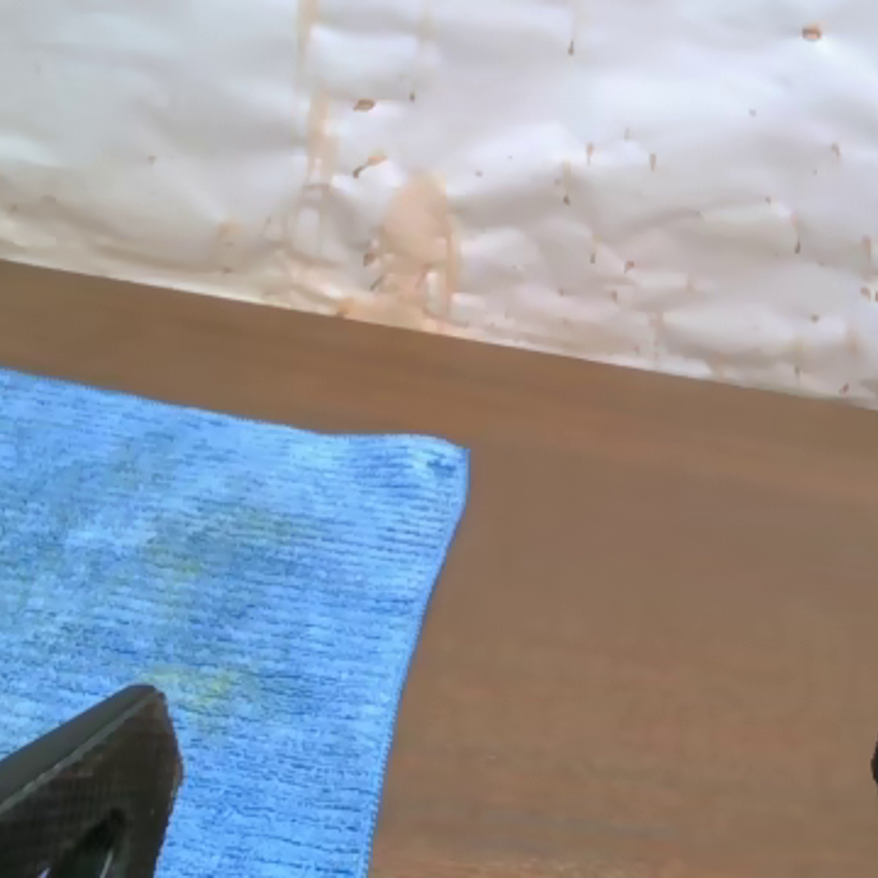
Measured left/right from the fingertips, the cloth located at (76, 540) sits 21.2 centimetres to the left.
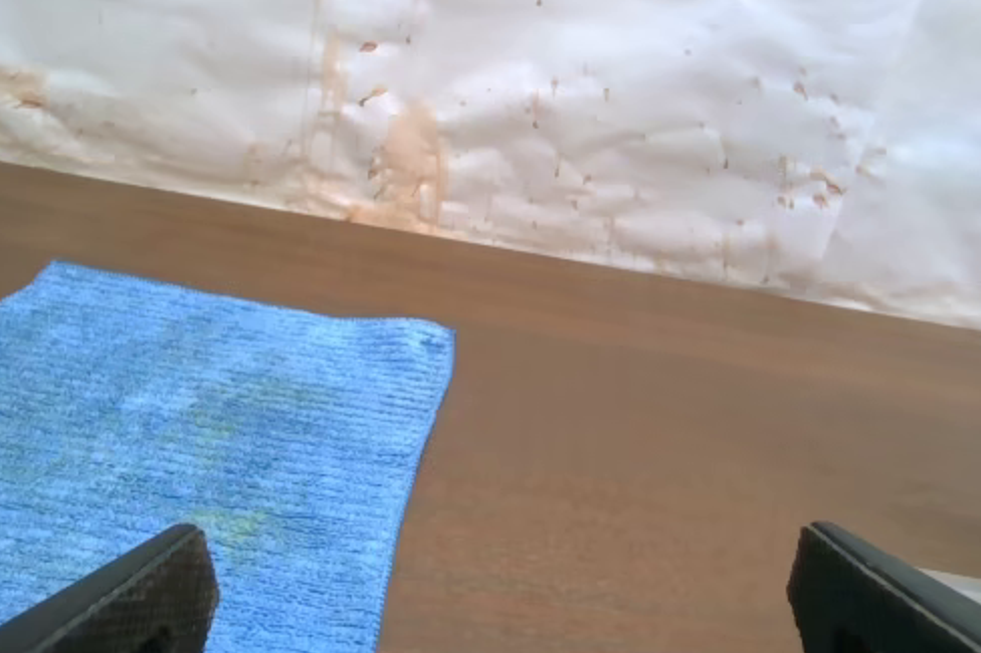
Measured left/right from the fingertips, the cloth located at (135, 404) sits 21.0 centimetres to the left.
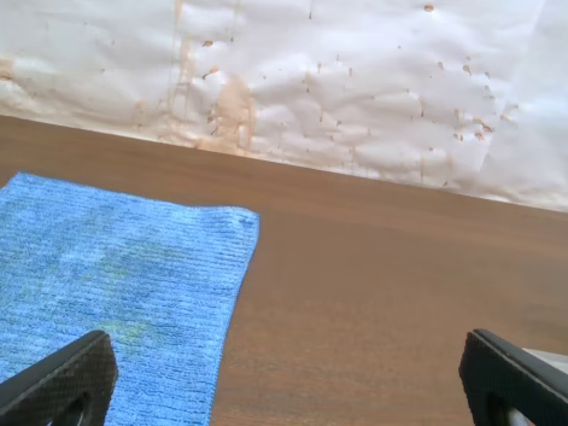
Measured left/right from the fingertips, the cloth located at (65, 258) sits 21.2 centimetres to the left.
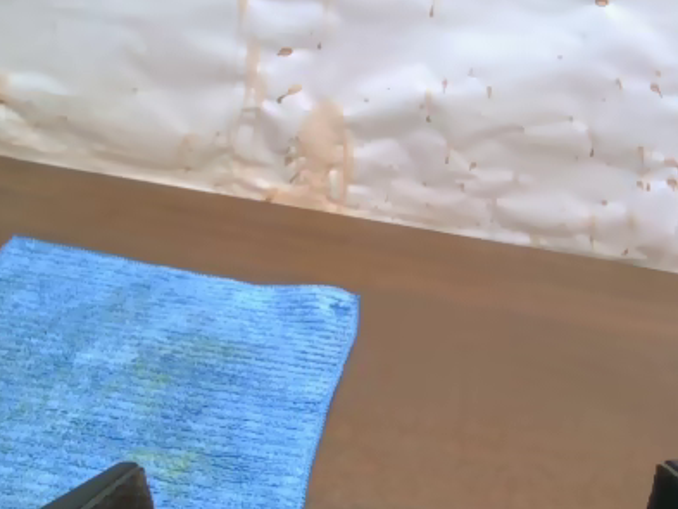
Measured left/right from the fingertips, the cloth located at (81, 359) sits 21.1 centimetres to the left.
